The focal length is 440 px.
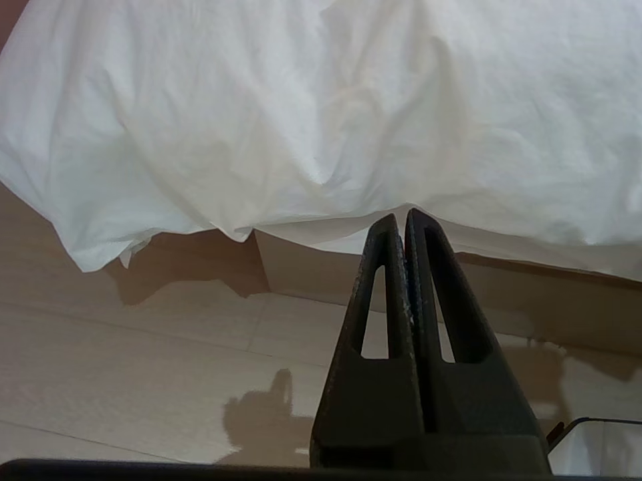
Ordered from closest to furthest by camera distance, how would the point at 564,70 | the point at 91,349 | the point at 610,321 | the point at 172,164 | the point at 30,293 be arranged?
the point at 564,70, the point at 172,164, the point at 610,321, the point at 91,349, the point at 30,293

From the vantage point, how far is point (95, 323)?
0.858 m

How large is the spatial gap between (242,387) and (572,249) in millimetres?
566

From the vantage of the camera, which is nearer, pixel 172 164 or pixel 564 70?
pixel 564 70

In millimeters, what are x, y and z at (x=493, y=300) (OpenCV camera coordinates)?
(294, 102, 711)

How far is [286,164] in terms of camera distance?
15.90 inches

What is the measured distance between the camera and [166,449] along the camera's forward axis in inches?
27.61

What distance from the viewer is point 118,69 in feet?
1.387

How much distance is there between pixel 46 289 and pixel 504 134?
0.915 m

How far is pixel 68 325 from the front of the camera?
857 millimetres

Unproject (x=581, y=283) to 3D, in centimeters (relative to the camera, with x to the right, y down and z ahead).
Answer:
(39.0, 6.4, 61.3)

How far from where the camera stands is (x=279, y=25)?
0.385 meters

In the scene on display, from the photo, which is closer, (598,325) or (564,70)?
(564,70)

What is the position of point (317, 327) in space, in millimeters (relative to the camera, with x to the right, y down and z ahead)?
(-3, 164, 823)

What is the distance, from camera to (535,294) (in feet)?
2.190

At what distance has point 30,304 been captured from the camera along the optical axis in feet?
2.931

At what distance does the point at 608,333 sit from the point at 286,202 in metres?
0.629

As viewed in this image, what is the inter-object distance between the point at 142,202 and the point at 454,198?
0.362 metres

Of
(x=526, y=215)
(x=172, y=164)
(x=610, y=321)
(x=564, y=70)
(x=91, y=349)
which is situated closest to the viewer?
(x=564, y=70)

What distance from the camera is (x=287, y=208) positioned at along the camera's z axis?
43.6 centimetres

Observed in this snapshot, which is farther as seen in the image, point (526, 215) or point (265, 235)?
point (265, 235)

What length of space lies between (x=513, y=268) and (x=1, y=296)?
3.136 feet

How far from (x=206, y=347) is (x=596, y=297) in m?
0.665
